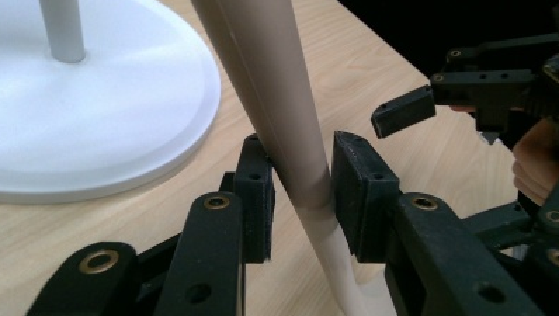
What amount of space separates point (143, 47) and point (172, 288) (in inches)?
9.23

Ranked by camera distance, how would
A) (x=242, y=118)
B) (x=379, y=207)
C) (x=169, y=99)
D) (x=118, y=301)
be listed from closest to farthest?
(x=118, y=301), (x=379, y=207), (x=169, y=99), (x=242, y=118)

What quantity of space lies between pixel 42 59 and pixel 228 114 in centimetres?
12.6

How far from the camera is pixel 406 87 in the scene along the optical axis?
41.3cm

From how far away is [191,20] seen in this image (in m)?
0.301

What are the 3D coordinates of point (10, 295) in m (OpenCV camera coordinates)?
(-0.119, 0.061, 0.135)

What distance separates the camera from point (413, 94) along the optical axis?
195mm

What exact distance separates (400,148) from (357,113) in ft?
0.196

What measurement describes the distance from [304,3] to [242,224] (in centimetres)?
43.1

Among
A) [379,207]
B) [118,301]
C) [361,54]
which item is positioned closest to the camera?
[118,301]

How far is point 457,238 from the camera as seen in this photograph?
6.1 cm

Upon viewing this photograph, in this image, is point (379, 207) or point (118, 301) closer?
point (118, 301)

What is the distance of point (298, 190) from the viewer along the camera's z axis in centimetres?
9.6

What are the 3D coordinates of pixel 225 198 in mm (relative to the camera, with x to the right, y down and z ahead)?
(-13, 10, 75)

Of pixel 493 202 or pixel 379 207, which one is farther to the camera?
pixel 493 202

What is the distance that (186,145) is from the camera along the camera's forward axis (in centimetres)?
20.2

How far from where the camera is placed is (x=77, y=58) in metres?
0.203

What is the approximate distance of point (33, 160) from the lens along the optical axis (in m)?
0.160

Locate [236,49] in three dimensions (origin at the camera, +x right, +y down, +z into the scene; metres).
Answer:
(-0.009, -0.023, 0.065)

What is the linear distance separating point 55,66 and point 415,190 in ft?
1.005

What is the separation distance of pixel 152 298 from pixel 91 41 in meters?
0.222

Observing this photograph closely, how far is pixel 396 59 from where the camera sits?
1.480 feet

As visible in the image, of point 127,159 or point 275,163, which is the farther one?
point 127,159
